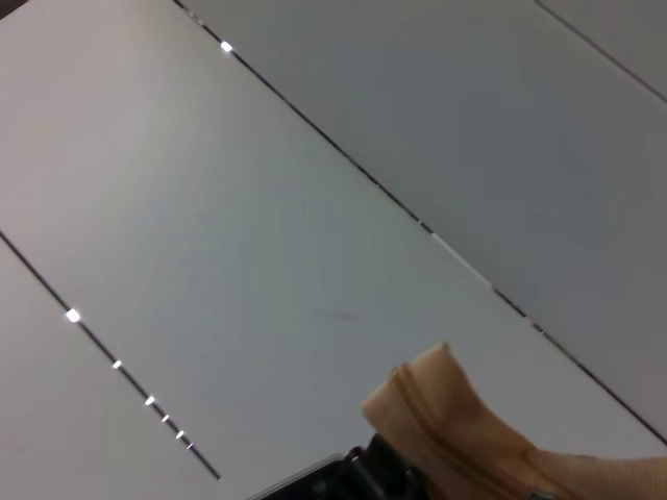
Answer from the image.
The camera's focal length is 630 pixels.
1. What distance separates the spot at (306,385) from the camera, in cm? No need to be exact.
77 cm
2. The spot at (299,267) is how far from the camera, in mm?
826 mm
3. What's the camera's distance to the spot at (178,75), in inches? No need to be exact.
36 in
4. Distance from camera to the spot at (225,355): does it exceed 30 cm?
yes
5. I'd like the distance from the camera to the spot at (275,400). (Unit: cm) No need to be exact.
77 cm
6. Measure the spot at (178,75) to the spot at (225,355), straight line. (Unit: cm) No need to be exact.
42 cm
